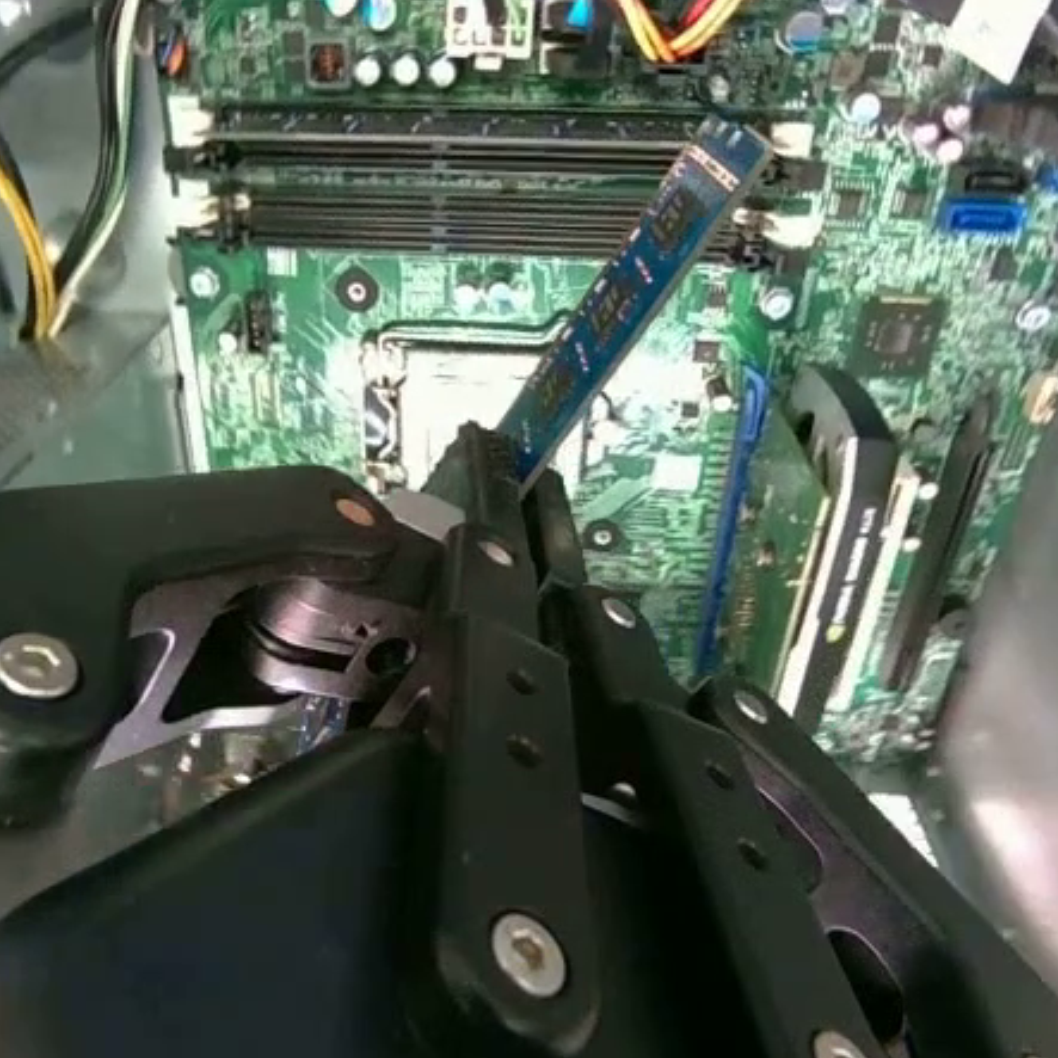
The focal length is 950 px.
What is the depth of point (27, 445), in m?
0.212
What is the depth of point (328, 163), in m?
0.241
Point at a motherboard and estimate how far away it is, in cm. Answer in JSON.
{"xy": [863, 299], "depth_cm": 25.0}
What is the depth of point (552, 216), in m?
0.245
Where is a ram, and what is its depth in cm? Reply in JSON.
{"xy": [634, 285], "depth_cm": 15.2}
